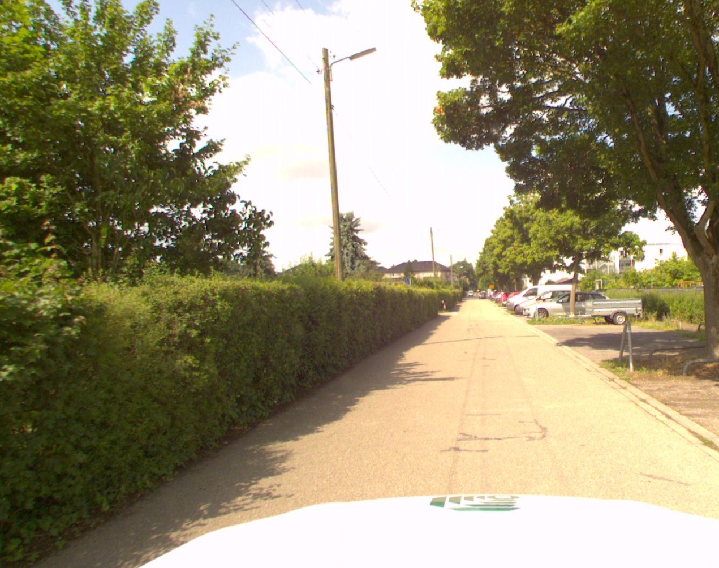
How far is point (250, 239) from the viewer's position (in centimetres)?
832

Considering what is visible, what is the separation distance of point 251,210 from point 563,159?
691 cm

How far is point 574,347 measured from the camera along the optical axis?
44.0ft

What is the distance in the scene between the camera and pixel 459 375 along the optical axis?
9.61 metres

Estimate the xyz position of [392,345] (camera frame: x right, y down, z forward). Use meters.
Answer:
(1.03, 1.69, 15.25)

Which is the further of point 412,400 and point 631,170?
point 631,170

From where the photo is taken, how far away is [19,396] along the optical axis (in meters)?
3.80

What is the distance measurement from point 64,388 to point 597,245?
21.5m

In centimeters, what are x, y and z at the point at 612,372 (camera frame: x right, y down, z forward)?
(452, 156, 906)

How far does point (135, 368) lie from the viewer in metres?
4.77

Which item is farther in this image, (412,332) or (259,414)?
(412,332)

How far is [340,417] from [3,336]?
3.77m

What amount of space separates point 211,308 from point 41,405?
2200mm

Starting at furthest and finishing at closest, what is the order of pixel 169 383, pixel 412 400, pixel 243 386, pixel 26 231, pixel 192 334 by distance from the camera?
pixel 26 231 → pixel 412 400 → pixel 243 386 → pixel 192 334 → pixel 169 383

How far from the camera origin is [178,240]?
27.6 ft

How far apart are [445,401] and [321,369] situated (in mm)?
3115

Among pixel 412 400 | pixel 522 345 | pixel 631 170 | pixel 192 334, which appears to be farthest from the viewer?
pixel 522 345

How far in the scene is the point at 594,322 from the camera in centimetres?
2254

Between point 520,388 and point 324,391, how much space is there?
116 inches

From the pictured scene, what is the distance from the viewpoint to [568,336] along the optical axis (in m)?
16.5

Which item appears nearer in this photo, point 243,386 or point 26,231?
point 243,386

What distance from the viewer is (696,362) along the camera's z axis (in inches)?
366

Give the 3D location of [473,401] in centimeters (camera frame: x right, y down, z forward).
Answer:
(159, 159, 732)
